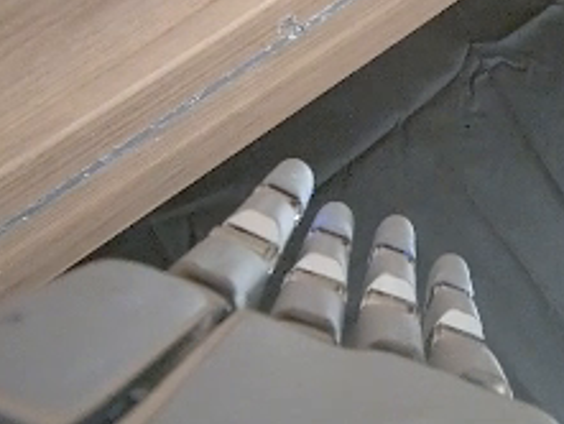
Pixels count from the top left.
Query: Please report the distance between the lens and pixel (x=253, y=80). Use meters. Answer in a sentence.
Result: In camera coordinates, pixel (x=253, y=80) has a depth of 0.451 m.
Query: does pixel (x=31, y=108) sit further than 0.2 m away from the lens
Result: Yes
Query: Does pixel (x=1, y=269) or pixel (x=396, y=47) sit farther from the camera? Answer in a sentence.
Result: Measured from the camera, the farther of pixel (x=1, y=269) and pixel (x=396, y=47) is pixel (x=396, y=47).
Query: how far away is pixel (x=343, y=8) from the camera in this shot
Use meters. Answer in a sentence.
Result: Looking through the camera, pixel (x=343, y=8) is about 0.419 m away.
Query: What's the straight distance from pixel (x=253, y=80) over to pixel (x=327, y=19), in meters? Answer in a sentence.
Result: The 3D distance between pixel (x=253, y=80) and pixel (x=327, y=19) comes to 0.071 m.
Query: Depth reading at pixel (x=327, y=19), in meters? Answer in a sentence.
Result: By my estimate, pixel (x=327, y=19) is 0.423 m from the camera.
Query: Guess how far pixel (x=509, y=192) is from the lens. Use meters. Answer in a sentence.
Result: From where the picture was taken, pixel (x=509, y=192) is about 0.639 m away.
